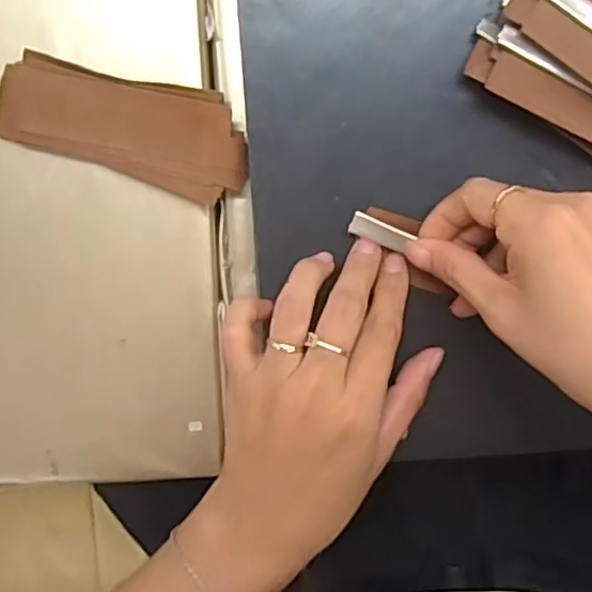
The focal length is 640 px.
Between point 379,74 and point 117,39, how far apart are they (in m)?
0.144

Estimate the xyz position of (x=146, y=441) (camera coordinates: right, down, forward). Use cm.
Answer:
(-8.3, 7.9, 37.1)

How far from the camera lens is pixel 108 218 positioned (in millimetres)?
346

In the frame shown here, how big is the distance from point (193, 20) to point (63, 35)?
0.071 meters

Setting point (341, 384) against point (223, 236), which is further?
point (223, 236)

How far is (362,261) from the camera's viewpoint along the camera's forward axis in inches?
12.02

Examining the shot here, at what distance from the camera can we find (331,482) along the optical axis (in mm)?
292

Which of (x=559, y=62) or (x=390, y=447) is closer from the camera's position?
(x=559, y=62)

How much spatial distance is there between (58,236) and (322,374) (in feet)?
0.568

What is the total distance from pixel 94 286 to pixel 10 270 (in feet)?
0.167

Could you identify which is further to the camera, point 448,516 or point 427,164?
point 448,516

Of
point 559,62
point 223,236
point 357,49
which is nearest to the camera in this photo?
point 559,62

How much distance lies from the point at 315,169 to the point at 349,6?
0.272ft

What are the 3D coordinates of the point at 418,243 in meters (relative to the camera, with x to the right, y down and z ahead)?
(0.058, -0.026, 0.301)

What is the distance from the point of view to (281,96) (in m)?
0.308

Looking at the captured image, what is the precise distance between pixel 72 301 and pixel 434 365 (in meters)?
0.202

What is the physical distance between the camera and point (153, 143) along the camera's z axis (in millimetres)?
324

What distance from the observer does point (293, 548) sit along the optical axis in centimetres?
30.0

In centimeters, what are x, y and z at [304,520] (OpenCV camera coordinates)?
(0.4, 9.6, 29.5)

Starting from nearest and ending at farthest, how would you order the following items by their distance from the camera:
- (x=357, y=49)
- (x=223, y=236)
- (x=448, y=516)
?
(x=357, y=49), (x=223, y=236), (x=448, y=516)

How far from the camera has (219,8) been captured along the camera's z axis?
32.9 centimetres

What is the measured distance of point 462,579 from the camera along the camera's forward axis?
0.374 meters

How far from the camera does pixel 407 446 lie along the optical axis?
350 mm
